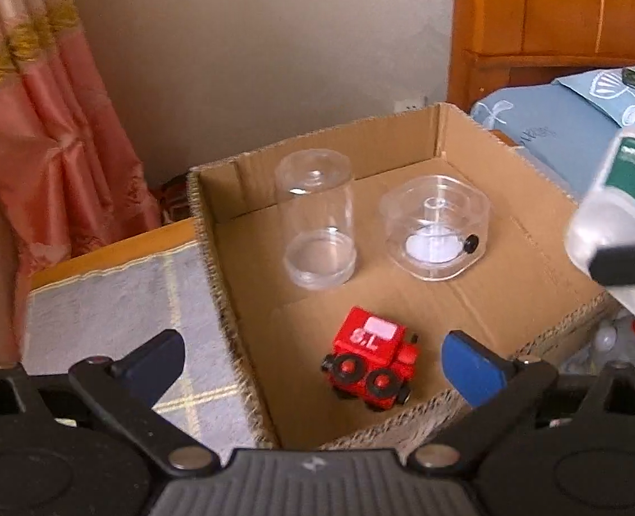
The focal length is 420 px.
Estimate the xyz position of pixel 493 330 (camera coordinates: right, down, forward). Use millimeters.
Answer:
(121, 51, 269)

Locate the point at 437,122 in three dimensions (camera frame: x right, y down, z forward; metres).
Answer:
(0.119, -0.133, 0.387)

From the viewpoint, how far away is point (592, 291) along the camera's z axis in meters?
0.257

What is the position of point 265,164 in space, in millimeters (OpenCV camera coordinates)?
(-44, -79, 348)

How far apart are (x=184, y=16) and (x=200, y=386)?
706 mm

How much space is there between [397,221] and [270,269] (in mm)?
104

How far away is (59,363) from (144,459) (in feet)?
0.935

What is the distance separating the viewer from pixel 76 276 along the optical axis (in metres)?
0.344

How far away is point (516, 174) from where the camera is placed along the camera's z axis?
31.1 centimetres

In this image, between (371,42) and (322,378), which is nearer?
(322,378)

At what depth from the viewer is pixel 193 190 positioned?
0.303 meters

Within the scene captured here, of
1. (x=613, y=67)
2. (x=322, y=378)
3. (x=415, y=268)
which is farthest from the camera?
(x=613, y=67)

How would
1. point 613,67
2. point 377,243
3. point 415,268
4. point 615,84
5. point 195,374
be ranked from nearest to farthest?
point 195,374
point 415,268
point 377,243
point 615,84
point 613,67

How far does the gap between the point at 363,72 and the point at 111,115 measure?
1.805 ft

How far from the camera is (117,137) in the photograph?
0.622 metres

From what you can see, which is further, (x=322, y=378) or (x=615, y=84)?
(x=615, y=84)

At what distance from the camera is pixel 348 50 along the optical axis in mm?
824

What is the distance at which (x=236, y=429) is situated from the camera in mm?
251

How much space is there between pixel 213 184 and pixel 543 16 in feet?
2.478

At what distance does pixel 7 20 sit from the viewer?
1.073 ft

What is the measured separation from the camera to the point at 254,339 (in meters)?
0.278

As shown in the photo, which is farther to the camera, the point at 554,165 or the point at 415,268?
the point at 554,165

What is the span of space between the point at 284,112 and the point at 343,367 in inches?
30.28
